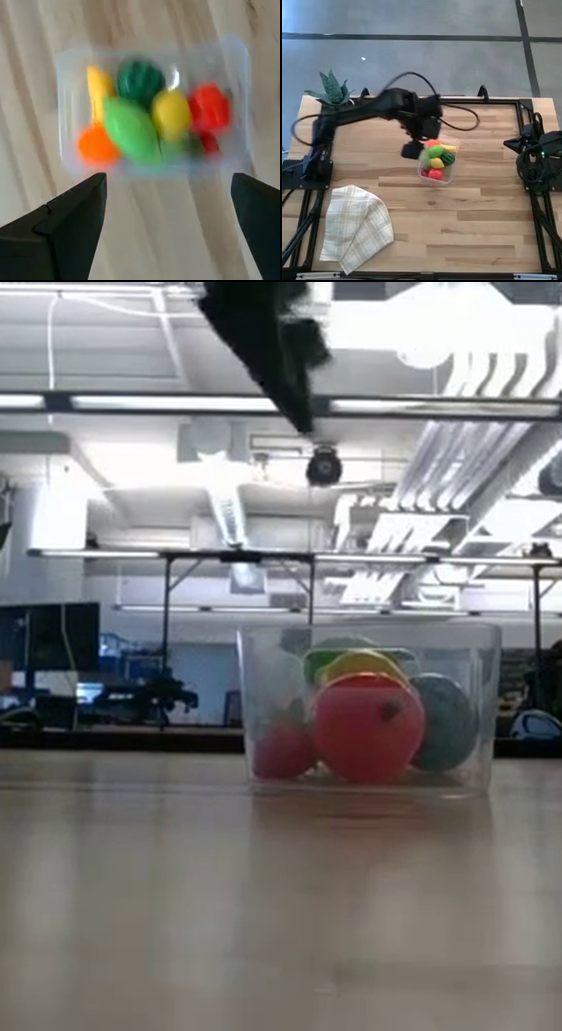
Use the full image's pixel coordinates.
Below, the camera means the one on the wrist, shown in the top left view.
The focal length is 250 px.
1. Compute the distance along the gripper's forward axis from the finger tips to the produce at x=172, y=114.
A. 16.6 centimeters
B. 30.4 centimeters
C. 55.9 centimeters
A
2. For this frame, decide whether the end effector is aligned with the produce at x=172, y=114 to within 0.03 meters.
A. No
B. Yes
B
